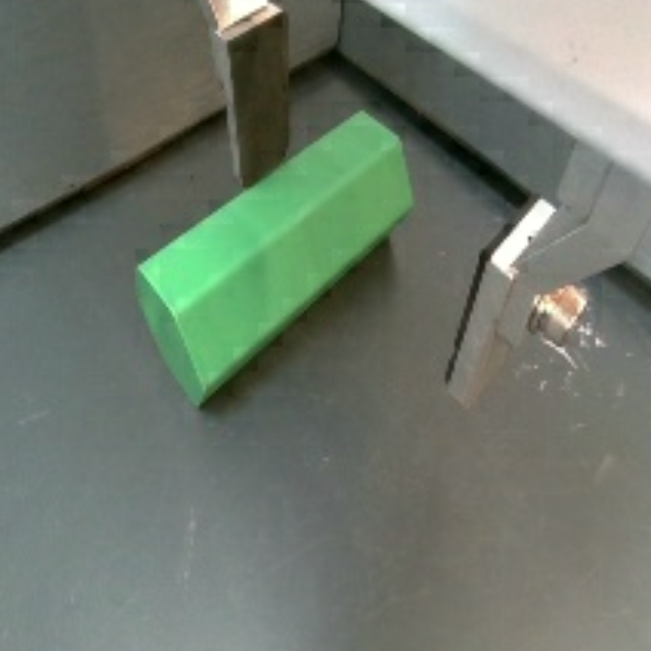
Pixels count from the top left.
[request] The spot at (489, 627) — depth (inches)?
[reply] About 5 inches from the camera.
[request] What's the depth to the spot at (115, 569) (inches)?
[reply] Its depth is about 5 inches.
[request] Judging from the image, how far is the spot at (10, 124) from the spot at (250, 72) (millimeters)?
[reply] Roughly 118 millimeters in a straight line.
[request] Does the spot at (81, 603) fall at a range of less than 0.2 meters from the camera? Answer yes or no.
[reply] yes
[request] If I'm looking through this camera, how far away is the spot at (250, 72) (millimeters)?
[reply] 149 millimeters from the camera.
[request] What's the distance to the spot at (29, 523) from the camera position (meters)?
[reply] Somewhere near 0.14 meters.
